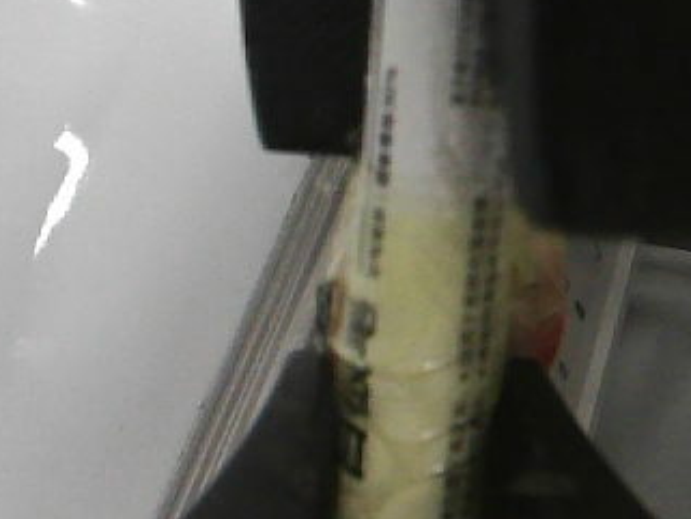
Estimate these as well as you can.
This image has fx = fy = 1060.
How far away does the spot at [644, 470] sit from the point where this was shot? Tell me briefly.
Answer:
Looks like 44.0 inches.
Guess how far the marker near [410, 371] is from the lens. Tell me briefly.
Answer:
3.8 inches from the camera.
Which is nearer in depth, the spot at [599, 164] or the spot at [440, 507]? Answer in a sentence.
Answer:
The spot at [599, 164] is the nearer one.
